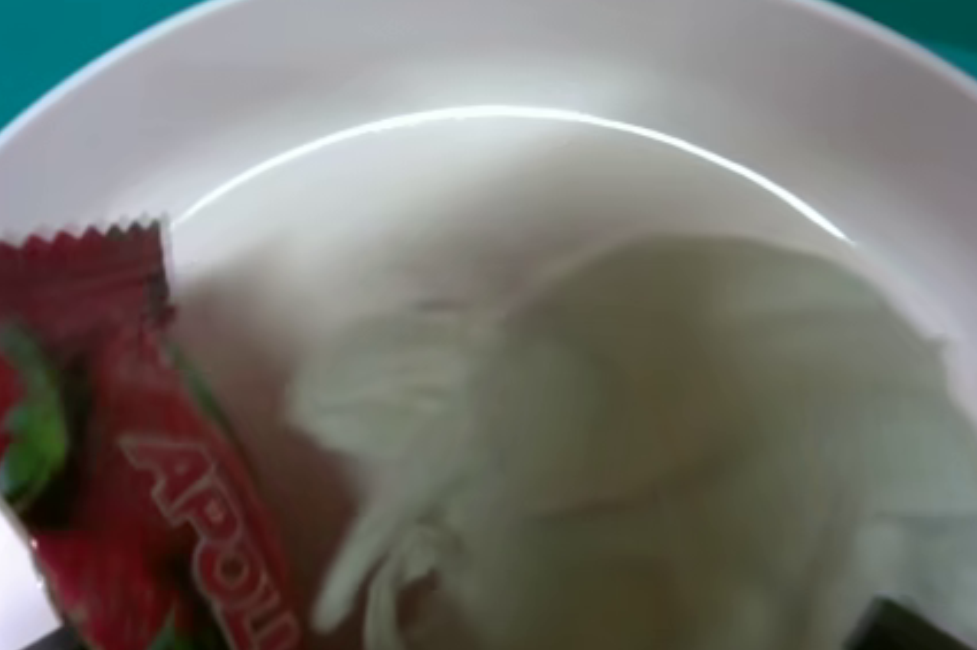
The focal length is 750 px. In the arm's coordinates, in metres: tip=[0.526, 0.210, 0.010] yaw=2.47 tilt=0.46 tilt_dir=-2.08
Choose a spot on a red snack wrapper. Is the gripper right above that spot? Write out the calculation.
Red snack wrapper: at (95, 458)
Where the gripper would land: (499, 605)
Offset right in the image ≈ -0.036 m
Offset up in the image ≈ 0.023 m
Image right, in the arm's axes = (cos(yaw), sin(yaw)) = (cos(2.47), sin(2.47)) = (-0.783, 0.622)
Image up, in the arm's axes = (-sin(yaw), cos(yaw)) = (-0.622, -0.783)
Move = offset right * image right + offset up * image up = -0.036 * (-0.783, 0.622) + 0.023 * (-0.622, -0.783) = (0.014, -0.040) m
Goal = tip + move = (0.526, 0.210) + (0.014, -0.040) = (0.540, 0.170) m
Length of the move = sqrt(0.014^2 + (-0.040)^2) = 0.042 m
Lined up (within 0.02 m)? 0.042 >= 0.02, so no
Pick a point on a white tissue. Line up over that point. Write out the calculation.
White tissue: at (667, 458)
Where the gripper would land: (499, 605)
Offset right in the image ≈ 0.021 m
Offset up in the image ≈ 0.020 m
Image right, in the arm's axes = (cos(yaw), sin(yaw)) = (cos(2.47), sin(2.47)) = (-0.783, 0.622)
Image up, in the arm's axes = (-sin(yaw), cos(yaw)) = (-0.622, -0.783)
Move = offset right * image right + offset up * image up = 0.021 * (-0.783, 0.622) + 0.020 * (-0.622, -0.783) = (-0.029, -0.003) m
Goal = tip + move = (0.526, 0.210) + (-0.029, -0.003) = (0.497, 0.207) m
Length of the move = sqrt((-0.029)^2 + (-0.003)^2) = 0.029 m
Already lined up (within 0.02 m)? 0.029 >= 0.02, so no
